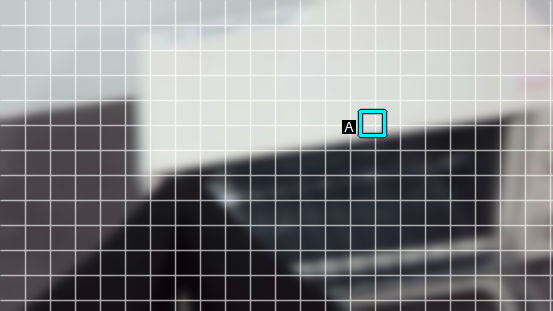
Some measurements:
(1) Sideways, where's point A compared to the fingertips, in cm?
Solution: 14.3 right
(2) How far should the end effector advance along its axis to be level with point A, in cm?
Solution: 34.2
